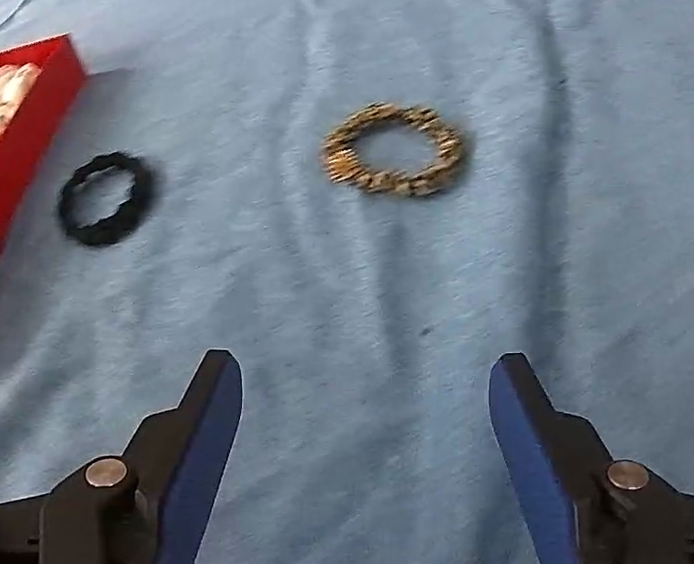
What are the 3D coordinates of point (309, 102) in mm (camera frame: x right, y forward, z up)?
(-20, 277, 91)

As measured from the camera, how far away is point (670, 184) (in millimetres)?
207

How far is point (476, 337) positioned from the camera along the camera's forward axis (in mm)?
189

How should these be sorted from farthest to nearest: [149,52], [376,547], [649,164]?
[149,52], [649,164], [376,547]

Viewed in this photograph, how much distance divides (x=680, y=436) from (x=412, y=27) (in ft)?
0.834

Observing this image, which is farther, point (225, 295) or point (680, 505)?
point (225, 295)

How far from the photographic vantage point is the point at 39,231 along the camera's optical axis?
26.0 centimetres

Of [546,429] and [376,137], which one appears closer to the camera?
[546,429]

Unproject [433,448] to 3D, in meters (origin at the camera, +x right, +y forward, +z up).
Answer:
(0.027, 0.171, -0.053)

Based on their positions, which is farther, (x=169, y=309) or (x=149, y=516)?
(x=169, y=309)

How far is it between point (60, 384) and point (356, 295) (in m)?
0.126

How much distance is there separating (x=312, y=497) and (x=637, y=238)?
15.1 cm

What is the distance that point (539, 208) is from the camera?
0.214 metres

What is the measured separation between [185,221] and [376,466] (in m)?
0.140

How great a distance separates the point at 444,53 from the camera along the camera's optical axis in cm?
28.0

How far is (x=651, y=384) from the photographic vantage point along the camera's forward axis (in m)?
0.166

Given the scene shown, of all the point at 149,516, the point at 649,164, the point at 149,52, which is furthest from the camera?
the point at 149,52

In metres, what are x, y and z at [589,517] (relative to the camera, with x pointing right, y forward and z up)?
(0.035, 0.073, -0.036)

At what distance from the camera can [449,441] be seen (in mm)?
171

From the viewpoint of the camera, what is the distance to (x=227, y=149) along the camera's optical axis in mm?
268

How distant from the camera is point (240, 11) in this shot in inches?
13.44

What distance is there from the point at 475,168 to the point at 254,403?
132 mm

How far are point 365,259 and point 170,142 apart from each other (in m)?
0.134
